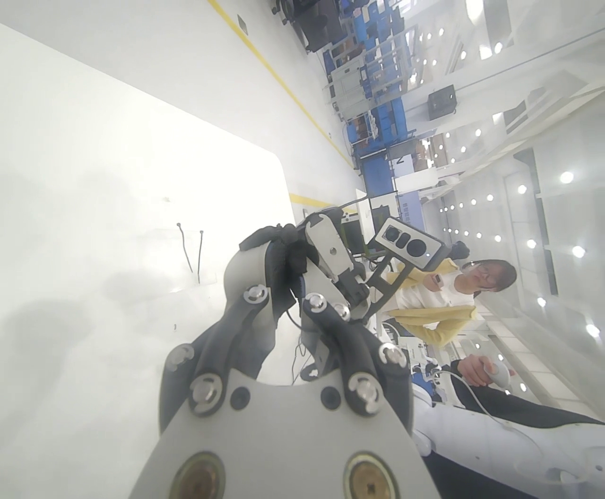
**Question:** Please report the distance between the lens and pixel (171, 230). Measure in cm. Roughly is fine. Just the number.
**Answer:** 36

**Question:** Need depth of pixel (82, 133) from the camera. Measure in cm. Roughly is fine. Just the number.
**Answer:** 27

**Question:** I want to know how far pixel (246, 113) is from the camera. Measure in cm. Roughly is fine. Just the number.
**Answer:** 184

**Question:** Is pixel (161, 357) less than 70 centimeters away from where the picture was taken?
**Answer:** yes

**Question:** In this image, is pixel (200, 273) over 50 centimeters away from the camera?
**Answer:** no

